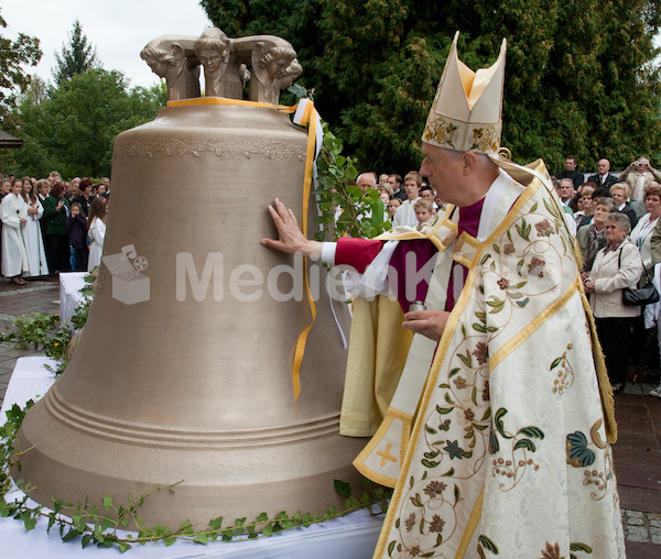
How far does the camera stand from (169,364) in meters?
2.13

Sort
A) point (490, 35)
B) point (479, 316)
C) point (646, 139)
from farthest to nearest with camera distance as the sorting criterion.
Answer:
point (646, 139) > point (490, 35) > point (479, 316)

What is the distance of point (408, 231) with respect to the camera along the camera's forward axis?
214 centimetres

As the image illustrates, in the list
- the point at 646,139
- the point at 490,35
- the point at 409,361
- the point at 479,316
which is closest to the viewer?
the point at 479,316

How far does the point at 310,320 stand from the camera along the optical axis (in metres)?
2.32

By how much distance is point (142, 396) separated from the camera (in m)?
2.12

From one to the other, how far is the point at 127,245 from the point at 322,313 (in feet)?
2.40

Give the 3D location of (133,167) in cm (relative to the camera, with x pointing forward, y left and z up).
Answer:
(224, 67, 38)

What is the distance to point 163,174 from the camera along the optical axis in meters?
2.17

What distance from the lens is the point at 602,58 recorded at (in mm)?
15688

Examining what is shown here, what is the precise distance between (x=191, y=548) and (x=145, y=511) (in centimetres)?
18

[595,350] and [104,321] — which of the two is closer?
[595,350]

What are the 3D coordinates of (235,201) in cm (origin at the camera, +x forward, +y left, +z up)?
(216, 31, 26)

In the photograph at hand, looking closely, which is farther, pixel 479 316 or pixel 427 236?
pixel 427 236

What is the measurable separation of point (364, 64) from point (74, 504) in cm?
1273

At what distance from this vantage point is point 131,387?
7.05 ft

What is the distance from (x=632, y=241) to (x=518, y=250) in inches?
194

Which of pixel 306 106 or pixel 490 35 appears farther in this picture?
pixel 490 35

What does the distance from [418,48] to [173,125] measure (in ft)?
35.2

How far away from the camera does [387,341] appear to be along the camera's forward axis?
2.21m

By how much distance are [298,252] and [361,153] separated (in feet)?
38.7

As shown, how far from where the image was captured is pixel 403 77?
1252 centimetres

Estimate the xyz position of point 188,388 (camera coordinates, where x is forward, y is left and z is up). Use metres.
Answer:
(2.11, 0.45, -0.35)
